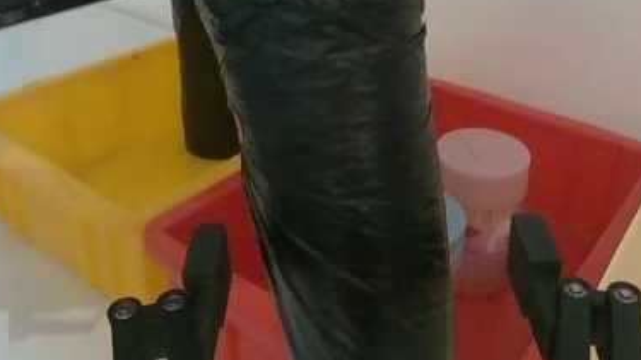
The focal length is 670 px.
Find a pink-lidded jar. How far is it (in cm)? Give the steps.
Position in the image: (486, 162)
Endpoints: (482, 130), (501, 288)
Span in pixels = √((501 - 482)² + (288 - 130)²) = 159 px
True span ≈ 8.6 cm
Distance = focal length · true span / span in pixels = 670 · 8.6 / 159 = 36.2 cm
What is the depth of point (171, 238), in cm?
30.3
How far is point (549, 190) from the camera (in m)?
0.429
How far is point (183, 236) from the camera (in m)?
0.315
